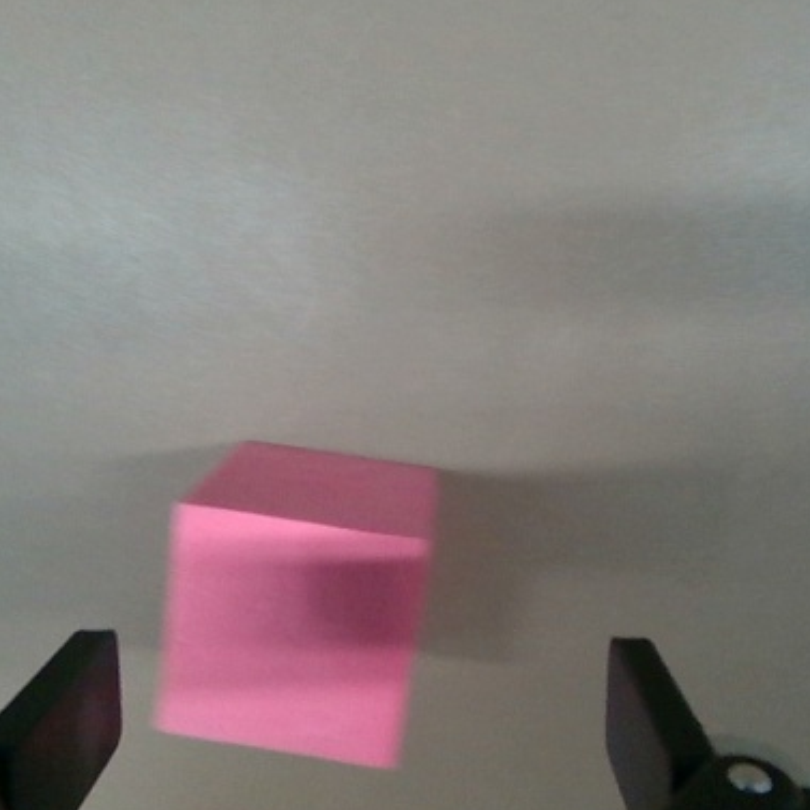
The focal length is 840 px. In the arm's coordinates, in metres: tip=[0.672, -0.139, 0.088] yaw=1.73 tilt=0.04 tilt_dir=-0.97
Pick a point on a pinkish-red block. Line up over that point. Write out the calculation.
Pinkish-red block: pixel (297, 630)
Going straight down, the gripper lands at: (379, 614)
Offset right in the image ≈ -0.020 m
Offset up in the image ≈ -0.004 m
Image right, in the arm's axes = (cos(yaw), sin(yaw)) = (cos(1.73), sin(1.73)) = (-0.159, 0.987)
Image up, in the arm's axes = (-sin(yaw), cos(yaw)) = (-0.987, -0.159)
Move = offset right × image right + offset up × image up = -0.020 × (-0.159, 0.987) + (-0.004) × (-0.987, -0.159) = (0.007, -0.019) m
New position = tip + move = (0.672, -0.139) + (0.007, -0.019) = (0.679, -0.158) m
Distance to move = √(0.007² + (-0.019)²) = 0.02025 m
Already lined up (within 0.02 m)? 0.02025 ≥ 0.02, so no
